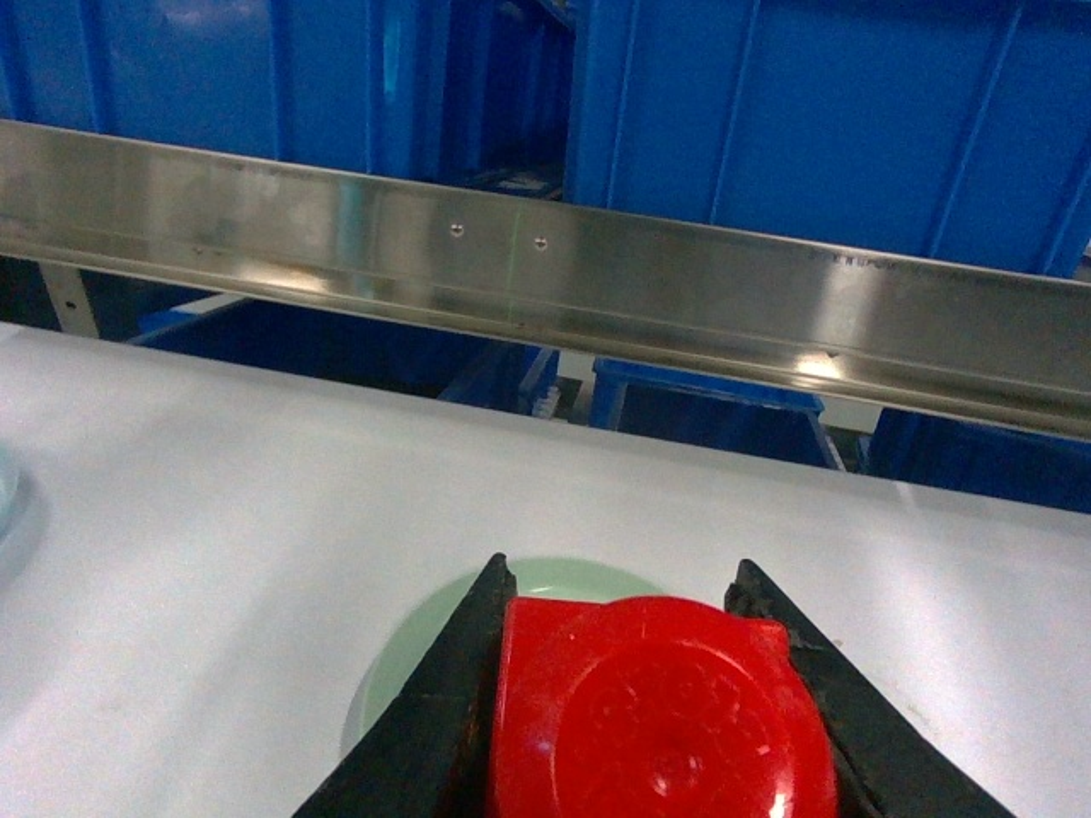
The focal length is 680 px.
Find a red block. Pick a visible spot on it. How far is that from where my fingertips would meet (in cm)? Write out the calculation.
Where the fingertips would meet: pixel (618, 572), depth ≈ 10.1 cm
Red block: pixel (658, 718), depth ≈ 6.4 cm
Ahead = object depth − fingertip depth = 6.4 − 10.1 = -3.7 cm
Right of the fingertips ≈ 0.1 cm
Down from the fingertips ≈ 0.6 cm
Distance = √(ahead² + right² + down²) = √((-3.7)² + 0.1² + 0.6²) = 3.7 cm
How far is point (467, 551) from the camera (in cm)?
41.6
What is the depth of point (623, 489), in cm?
48.1
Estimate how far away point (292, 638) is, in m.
0.35
